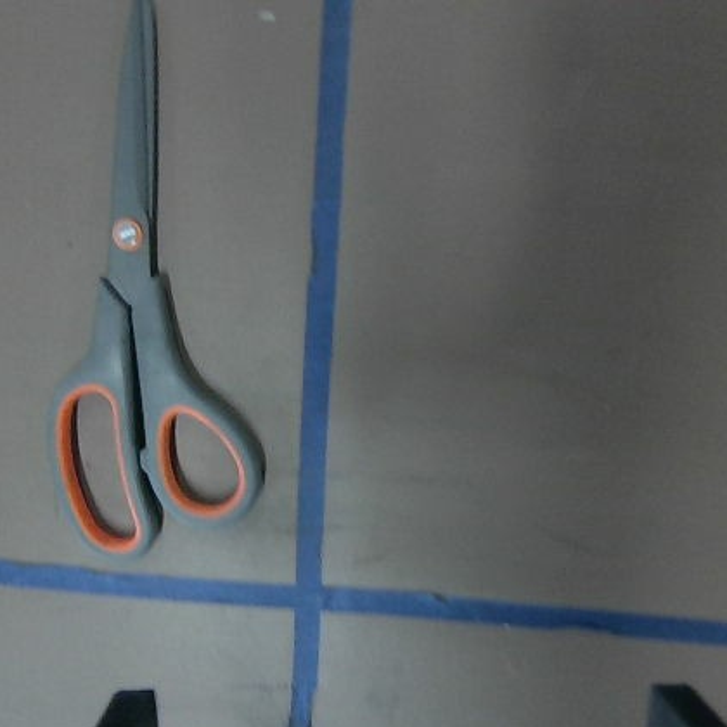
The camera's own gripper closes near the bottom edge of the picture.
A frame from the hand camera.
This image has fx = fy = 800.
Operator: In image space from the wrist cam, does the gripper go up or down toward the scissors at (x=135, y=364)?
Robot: up
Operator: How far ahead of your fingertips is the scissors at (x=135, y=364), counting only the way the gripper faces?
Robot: 14.8 cm
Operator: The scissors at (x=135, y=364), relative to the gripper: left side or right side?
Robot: left
